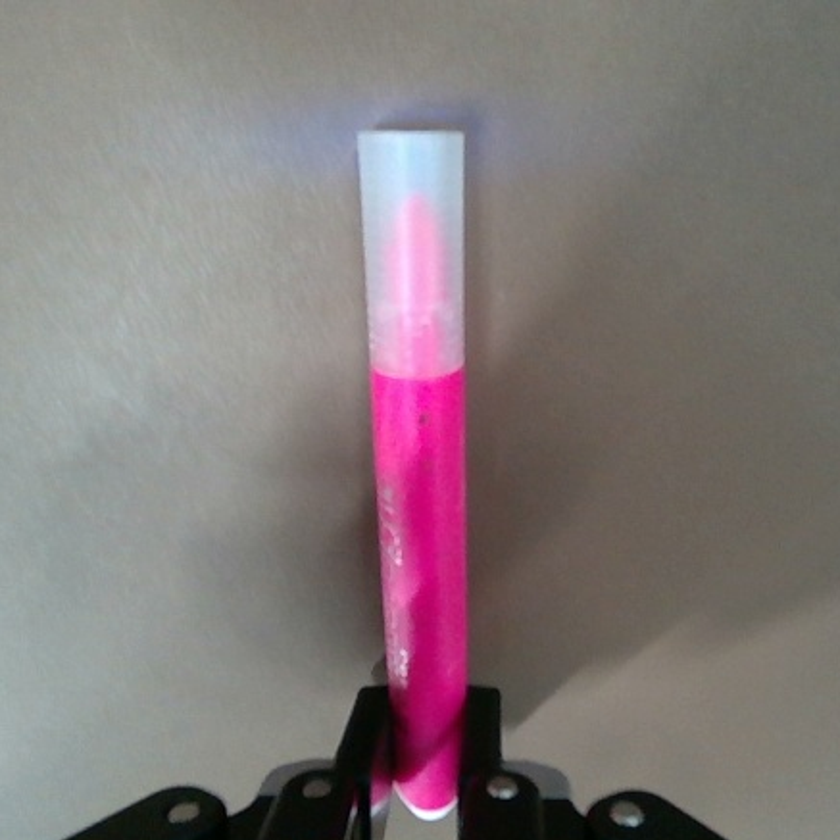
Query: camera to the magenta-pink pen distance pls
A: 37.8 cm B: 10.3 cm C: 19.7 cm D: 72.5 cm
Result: B
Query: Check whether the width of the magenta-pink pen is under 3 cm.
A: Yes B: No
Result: A
